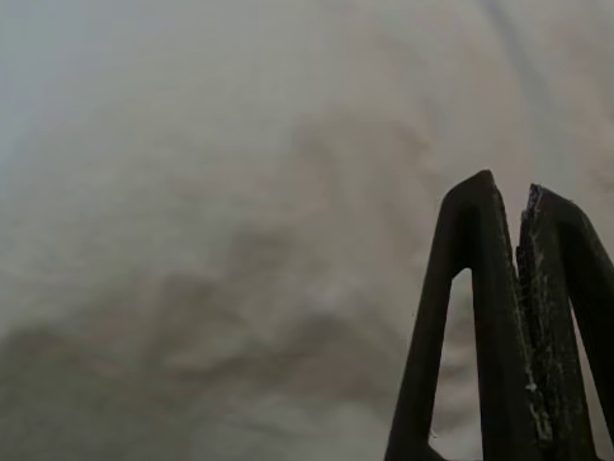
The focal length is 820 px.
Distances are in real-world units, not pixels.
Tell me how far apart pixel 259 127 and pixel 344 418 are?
137mm

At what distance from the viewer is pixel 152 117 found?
34.2 centimetres

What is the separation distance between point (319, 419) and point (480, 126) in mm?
152

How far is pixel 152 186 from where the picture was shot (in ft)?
1.119

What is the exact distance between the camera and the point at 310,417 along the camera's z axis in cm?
37.8

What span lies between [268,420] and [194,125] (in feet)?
0.451

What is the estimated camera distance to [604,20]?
0.322 meters

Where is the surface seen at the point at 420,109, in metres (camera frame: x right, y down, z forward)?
(0.046, -0.048, 0.332)

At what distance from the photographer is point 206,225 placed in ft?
1.114

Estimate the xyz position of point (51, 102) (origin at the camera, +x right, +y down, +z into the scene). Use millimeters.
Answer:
(-101, -51, 358)

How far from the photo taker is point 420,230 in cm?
33.6

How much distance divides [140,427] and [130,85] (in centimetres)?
15.1

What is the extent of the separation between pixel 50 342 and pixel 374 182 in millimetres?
147

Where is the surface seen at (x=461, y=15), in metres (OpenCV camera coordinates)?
(0.064, -0.088, 0.336)

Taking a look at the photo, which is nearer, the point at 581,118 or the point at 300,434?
the point at 581,118

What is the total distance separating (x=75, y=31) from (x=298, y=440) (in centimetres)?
20.2

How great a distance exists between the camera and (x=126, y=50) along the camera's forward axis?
1.161 ft

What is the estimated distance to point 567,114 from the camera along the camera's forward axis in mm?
326

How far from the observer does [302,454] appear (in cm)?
38.4
